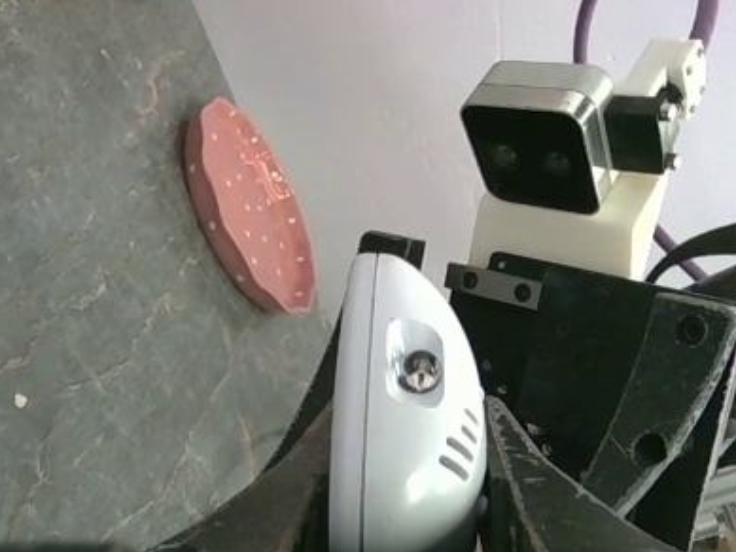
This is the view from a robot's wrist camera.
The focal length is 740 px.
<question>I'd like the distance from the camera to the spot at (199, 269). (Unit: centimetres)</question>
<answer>55.3 cm</answer>
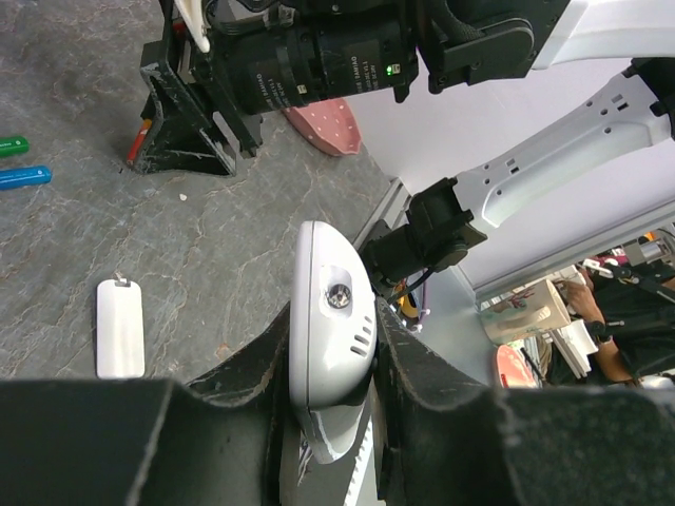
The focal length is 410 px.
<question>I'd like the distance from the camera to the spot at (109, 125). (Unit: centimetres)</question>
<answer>31.6 cm</answer>
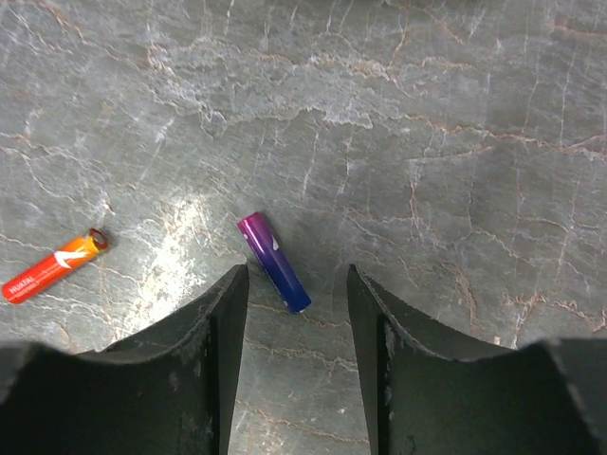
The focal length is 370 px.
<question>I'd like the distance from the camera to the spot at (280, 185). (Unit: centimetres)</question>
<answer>15.4 cm</answer>
